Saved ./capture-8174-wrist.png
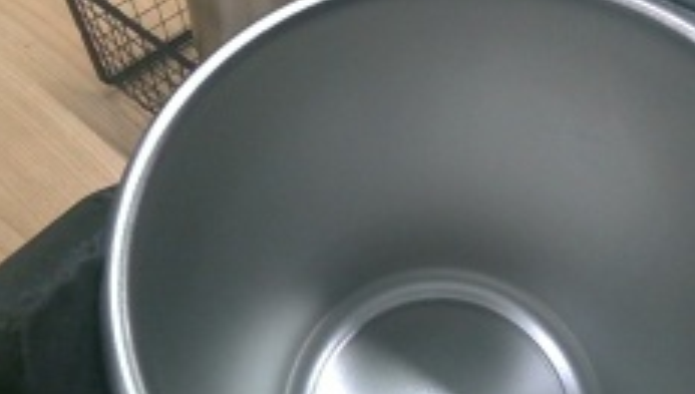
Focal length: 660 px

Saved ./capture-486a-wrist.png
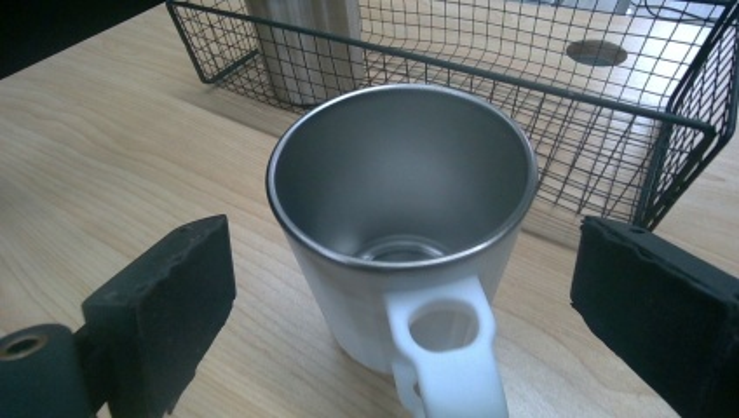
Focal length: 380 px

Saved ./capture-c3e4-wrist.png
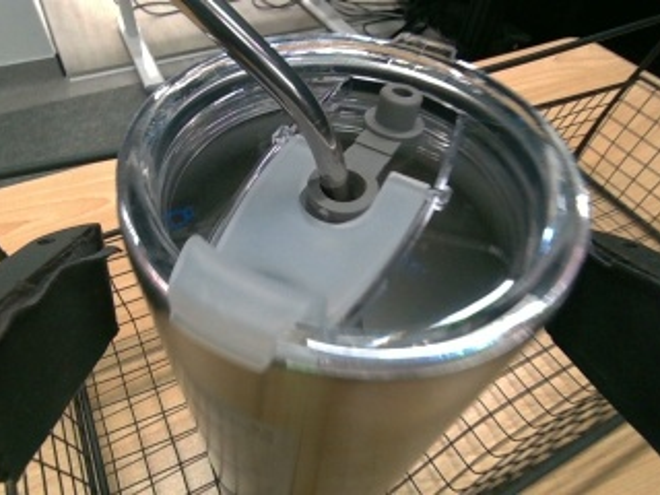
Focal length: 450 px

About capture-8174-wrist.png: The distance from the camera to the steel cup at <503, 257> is 11 centimetres.
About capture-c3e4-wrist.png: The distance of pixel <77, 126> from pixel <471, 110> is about 144 centimetres.
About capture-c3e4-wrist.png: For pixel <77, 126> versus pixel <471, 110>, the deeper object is pixel <77, 126>.
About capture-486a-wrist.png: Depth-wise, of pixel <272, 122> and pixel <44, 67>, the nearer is pixel <272, 122>.
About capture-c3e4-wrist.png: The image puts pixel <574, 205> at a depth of 8 centimetres.
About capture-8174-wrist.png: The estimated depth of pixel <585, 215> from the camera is 10 centimetres.
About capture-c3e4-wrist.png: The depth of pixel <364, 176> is 9 centimetres.
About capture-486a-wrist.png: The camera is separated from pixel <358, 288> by 11 centimetres.
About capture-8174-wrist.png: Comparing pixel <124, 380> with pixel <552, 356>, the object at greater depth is pixel <552, 356>.
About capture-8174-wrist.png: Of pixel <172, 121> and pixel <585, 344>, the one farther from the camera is pixel <585, 344>.
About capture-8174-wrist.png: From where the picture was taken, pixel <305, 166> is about 10 centimetres away.
